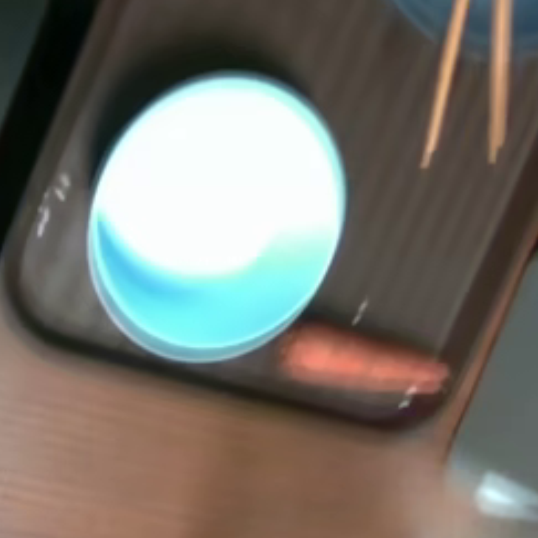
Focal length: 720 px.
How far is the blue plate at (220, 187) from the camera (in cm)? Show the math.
Physical size ~ 13.0 cm
Opposite edges: (168, 358), (261, 78)
Apparent size = sqrt((261 - 168)**2 + (358 - 78)**2) = 295 px
Distance = focal length * physical size / apparent size = 720 * 13.0 / 295 = 31.7 cm
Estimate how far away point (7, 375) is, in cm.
33.4
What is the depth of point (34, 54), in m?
0.30
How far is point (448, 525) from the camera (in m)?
0.51
